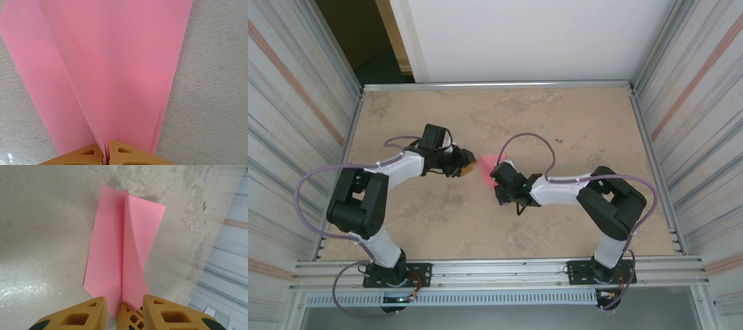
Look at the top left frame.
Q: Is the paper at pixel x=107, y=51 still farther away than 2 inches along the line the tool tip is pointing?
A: nope
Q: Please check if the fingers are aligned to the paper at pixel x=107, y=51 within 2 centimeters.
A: nope
